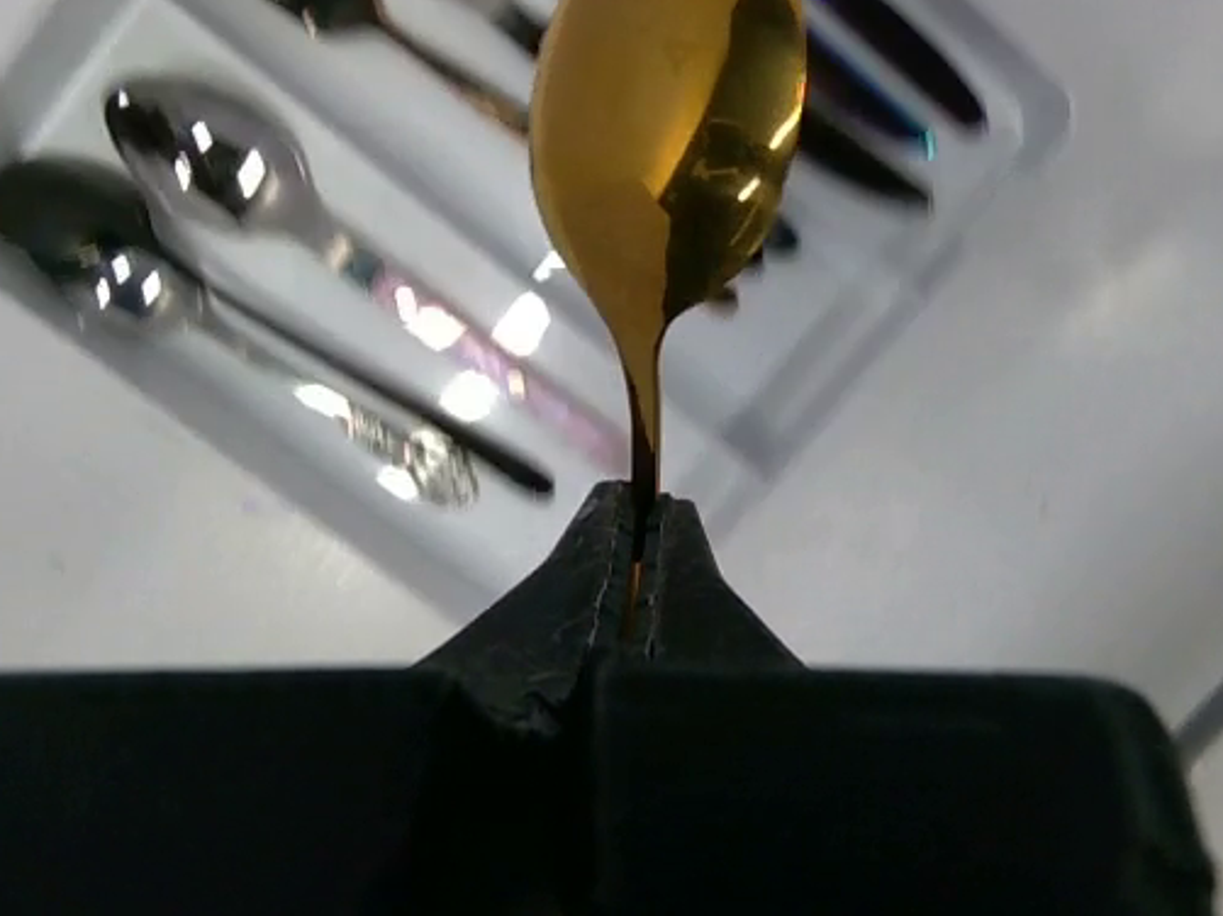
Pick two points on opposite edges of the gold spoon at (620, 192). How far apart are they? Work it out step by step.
True span ≈ 3.0 cm
Edges: (534, 178), (774, 219)
Span in the image = √((774 - 534)² + (219 - 178)²) = 243 px
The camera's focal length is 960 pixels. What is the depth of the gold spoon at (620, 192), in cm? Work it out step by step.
Depth = focal length × true span / span in the image = 960 × 3.0 / 243 = 11.9 cm
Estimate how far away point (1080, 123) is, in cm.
33.8
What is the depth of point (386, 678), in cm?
3.6
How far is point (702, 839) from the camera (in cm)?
3.1
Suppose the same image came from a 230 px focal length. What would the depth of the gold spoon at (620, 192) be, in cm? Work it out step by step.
Depth = focal length × true span / span in the image = 230 × 3.0 / 243 = 2.8 cm
